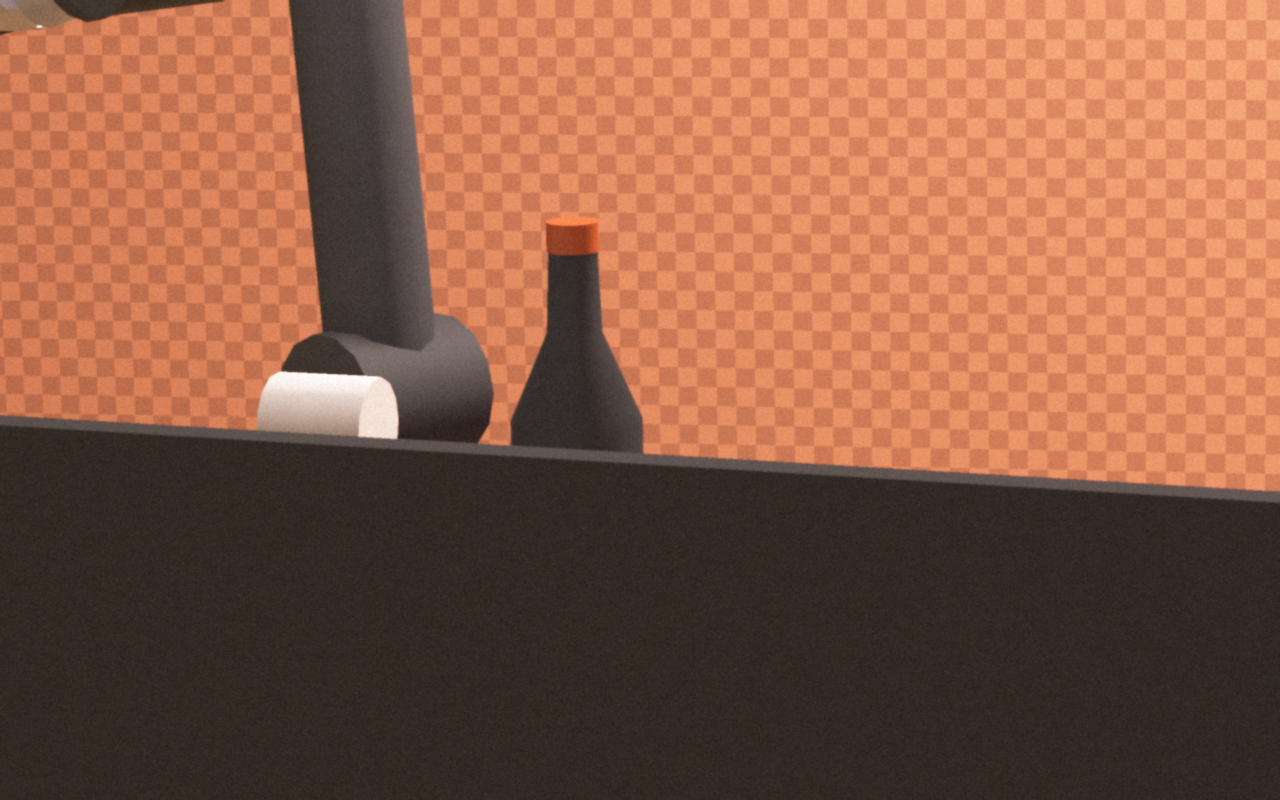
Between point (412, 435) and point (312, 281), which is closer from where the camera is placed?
point (412, 435)

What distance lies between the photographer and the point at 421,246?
3061 mm

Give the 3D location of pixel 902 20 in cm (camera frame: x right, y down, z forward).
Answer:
(25.1, -36.3, 502.1)

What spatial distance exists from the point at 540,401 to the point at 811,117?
211.5cm

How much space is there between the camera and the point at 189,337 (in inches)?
205.35

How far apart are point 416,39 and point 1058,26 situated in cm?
62.7

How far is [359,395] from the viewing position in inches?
107.29

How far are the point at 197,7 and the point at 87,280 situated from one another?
0.984 feet

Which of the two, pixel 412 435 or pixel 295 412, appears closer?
pixel 295 412

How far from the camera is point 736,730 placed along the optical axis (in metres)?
2.16

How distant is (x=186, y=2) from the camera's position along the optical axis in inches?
126.46

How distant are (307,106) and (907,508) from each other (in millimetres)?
1004

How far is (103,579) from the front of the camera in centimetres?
225.2

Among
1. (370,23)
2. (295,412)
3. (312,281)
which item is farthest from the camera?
(312,281)

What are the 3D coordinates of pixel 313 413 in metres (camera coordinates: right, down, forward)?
(-0.170, 0.007, 2.728)

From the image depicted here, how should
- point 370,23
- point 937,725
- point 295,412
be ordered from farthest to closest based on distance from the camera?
point 370,23, point 295,412, point 937,725

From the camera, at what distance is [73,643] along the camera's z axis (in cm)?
226.3

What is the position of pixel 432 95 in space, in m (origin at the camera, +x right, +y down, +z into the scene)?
(-0.202, -0.297, 5.121)

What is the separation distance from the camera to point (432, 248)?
202.82 inches

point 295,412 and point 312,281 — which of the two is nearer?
point 295,412

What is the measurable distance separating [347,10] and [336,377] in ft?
1.15

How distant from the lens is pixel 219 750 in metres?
2.25

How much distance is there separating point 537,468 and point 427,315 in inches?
35.63
